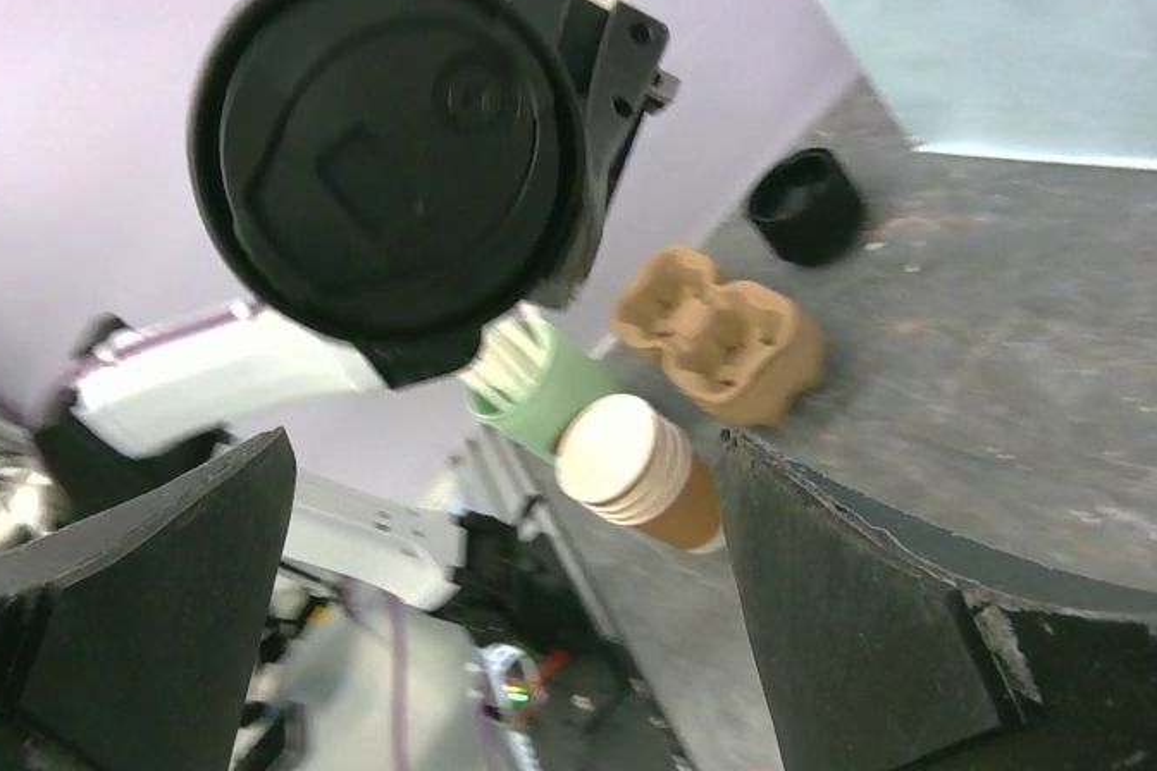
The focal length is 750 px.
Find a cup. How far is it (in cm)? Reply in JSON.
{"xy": [632, 470], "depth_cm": 51.6}
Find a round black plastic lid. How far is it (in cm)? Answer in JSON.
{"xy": [388, 135], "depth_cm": 15.3}
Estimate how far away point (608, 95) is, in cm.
22.4
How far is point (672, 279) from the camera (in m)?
0.71
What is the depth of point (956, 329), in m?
0.54
